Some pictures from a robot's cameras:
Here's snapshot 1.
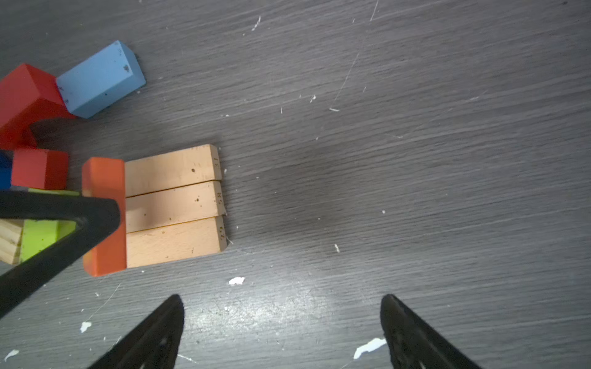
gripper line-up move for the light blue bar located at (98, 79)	Left: 0.143 metres and up: 0.084 metres.
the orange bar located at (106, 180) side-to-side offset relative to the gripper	Left: 0.102 metres.
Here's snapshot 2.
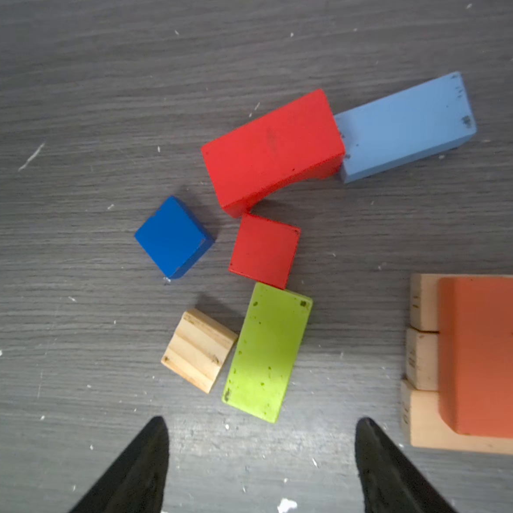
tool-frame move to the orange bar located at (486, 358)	Right: 0.087 metres, up: 0.004 metres and forward: 0.024 metres.
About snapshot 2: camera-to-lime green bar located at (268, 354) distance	0.143 metres.
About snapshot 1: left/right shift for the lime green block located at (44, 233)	Left: 0.188 metres.
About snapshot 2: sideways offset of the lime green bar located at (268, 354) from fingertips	Right: 0.002 metres.
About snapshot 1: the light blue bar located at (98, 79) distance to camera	0.160 metres.
